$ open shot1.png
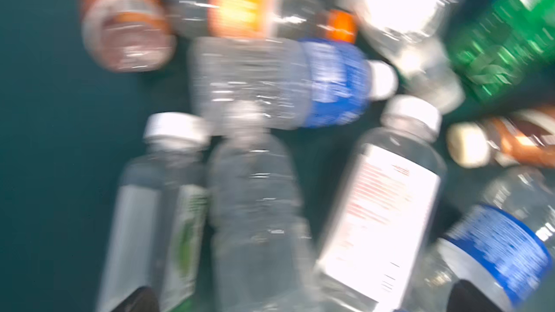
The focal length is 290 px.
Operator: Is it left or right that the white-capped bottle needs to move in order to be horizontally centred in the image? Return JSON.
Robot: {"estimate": "right"}
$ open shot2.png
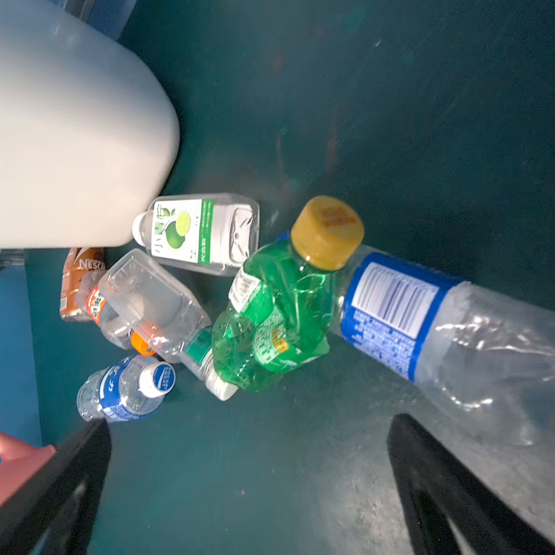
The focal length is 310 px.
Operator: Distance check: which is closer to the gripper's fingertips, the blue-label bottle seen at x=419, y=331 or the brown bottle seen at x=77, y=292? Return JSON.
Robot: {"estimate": "blue-label bottle"}
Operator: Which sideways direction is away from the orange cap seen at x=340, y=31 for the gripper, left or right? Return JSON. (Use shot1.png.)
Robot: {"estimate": "left"}
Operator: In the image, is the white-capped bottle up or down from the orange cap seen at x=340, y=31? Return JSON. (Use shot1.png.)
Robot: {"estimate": "down"}
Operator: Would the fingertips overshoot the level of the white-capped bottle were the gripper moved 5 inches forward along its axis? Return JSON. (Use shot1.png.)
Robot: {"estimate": true}
